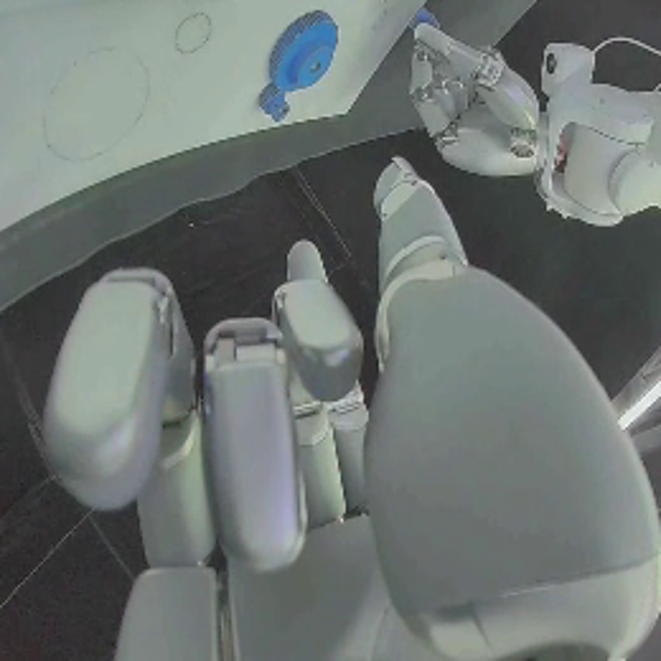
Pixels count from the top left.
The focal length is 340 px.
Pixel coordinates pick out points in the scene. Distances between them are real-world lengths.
Prompt: Based on this photo, what's the distance between pixel (227,97) and pixel (102,219)?
Response: 12 cm

Prompt: Tell me if pixel (179,6) is nearer to the camera than 33 cm.
Response: Yes

Prompt: How much distance separates the camera from pixel (308,52)?
Response: 23 cm

Prompt: How far back from the lens is pixel (311,191)?
Response: 79 cm

Prompt: What's the camera depth reading for pixel (102,219)?
Response: 24 cm

